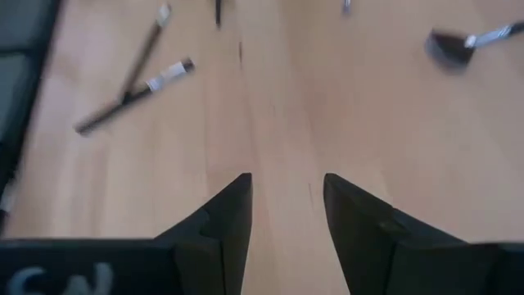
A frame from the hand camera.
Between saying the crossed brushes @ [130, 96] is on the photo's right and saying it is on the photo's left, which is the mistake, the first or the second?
the first
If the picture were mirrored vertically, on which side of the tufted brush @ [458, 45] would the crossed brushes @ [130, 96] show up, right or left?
left
